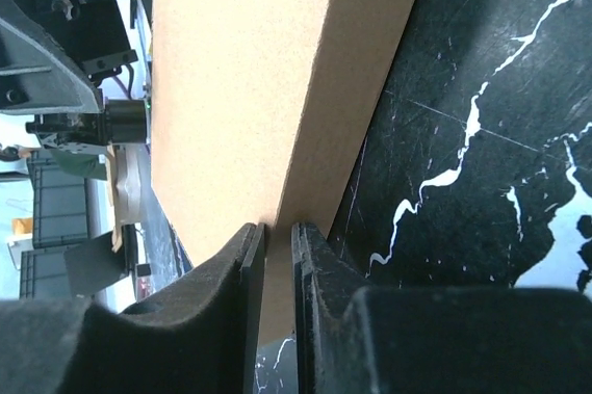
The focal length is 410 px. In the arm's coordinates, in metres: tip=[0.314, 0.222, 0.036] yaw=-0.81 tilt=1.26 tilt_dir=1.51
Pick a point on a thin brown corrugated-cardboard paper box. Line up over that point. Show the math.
Thin brown corrugated-cardboard paper box: at (278, 26)
Spot straight below the gripper: (335, 224)
Gap right in the image: about 0.024 m (measured parallel to the ground, though from here the point appears left of the landing spot)
Gap up in the image: about 0.066 m
Image right, in the arm's axes = (cos(yaw), sin(yaw)) = (cos(-0.81), sin(-0.81)) = (0.689, -0.724)
Image up, in the arm's axes = (-sin(yaw), cos(yaw)) = (0.724, 0.689)
Move = gap right * image right + gap up * image up = 0.024 * (0.689, -0.724) + 0.066 * (0.724, 0.689) = (0.064, 0.028) m
Goal = tip + move = (0.314, 0.222) + (0.064, 0.028) = (0.378, 0.250) m
Distance to move = sqrt(0.064^2 + 0.028^2) = 0.070 m
Lined up to begin with (within 0.02 m)? 0.070 >= 0.02, so no
